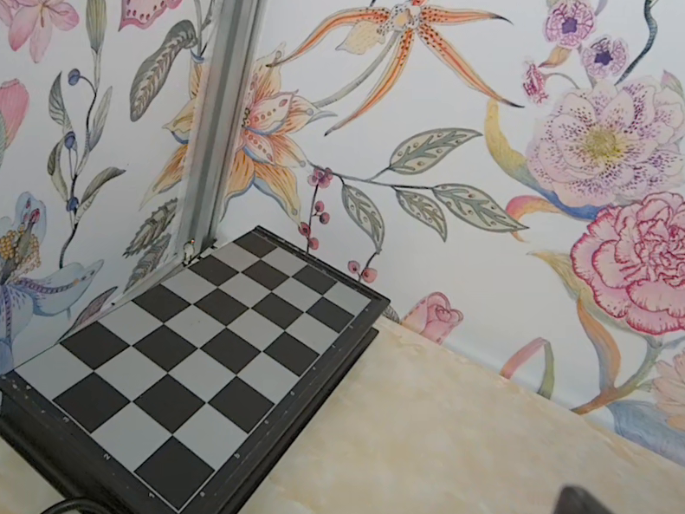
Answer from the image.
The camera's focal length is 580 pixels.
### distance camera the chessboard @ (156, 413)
37.4 centimetres.

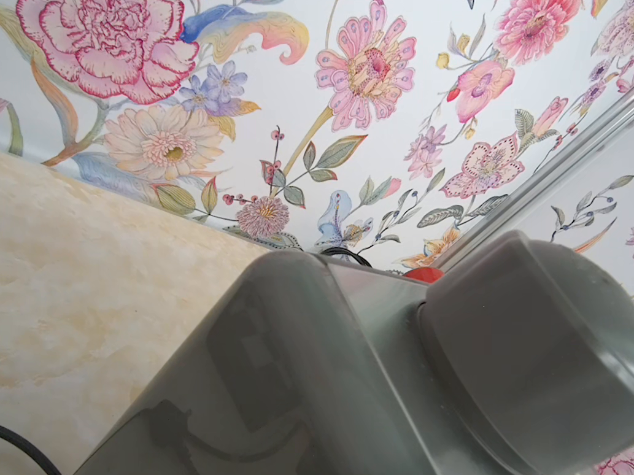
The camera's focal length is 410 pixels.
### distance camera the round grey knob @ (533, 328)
12.0 centimetres.

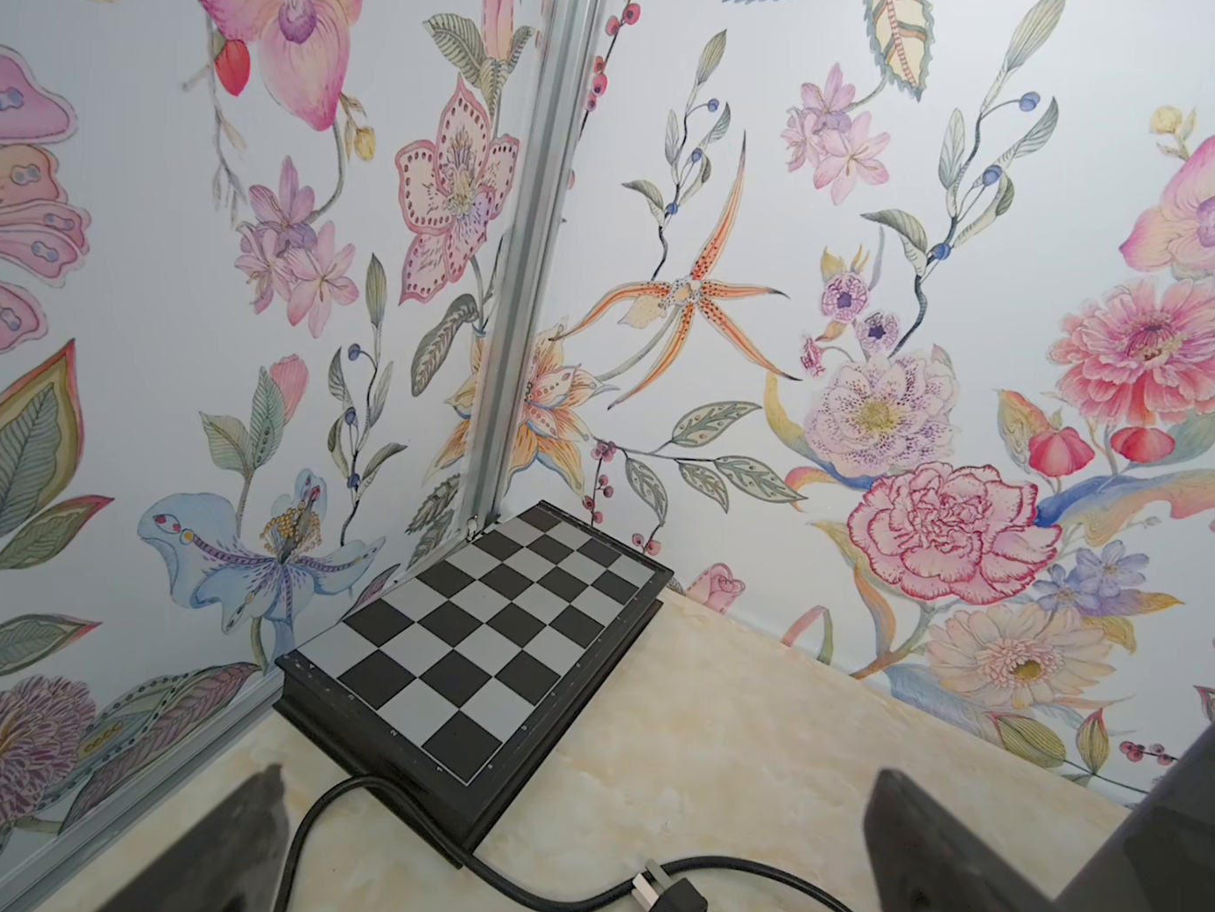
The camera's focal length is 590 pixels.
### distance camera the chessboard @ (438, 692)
37.7 centimetres.

